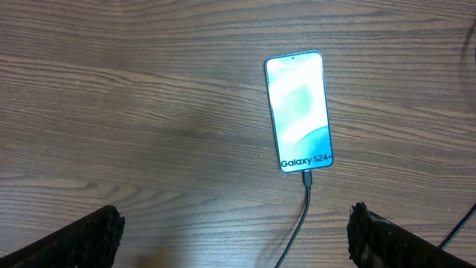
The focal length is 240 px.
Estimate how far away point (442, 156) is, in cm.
34.5
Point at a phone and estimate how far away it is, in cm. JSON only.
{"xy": [294, 70], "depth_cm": 31.9}
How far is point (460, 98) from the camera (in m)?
0.335
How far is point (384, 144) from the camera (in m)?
0.342
